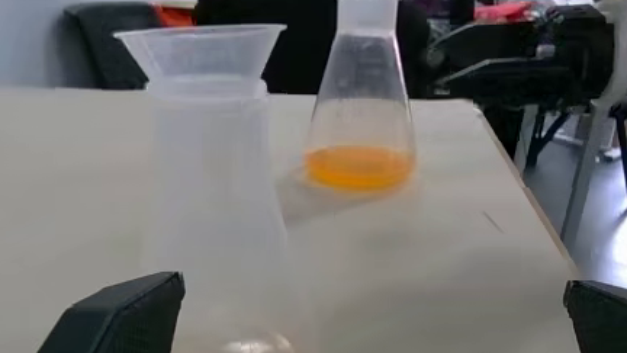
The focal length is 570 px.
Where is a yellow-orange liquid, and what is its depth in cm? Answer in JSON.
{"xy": [360, 167], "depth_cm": 45.6}
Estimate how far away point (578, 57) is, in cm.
33.8
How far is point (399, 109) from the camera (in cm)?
44.4
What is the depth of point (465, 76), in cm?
34.5
